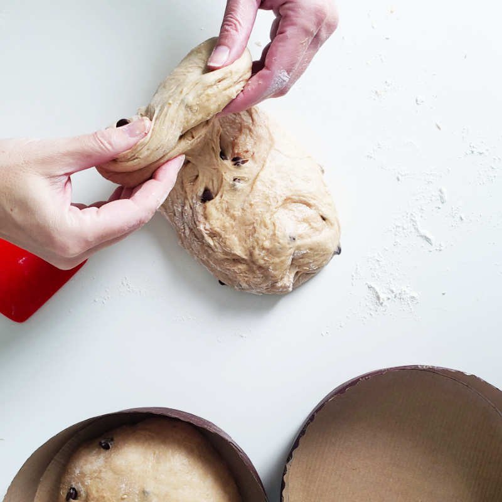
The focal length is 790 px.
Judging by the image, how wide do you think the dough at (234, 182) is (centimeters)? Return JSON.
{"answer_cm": 11.5}
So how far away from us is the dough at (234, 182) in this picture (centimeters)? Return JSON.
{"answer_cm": 61.3}
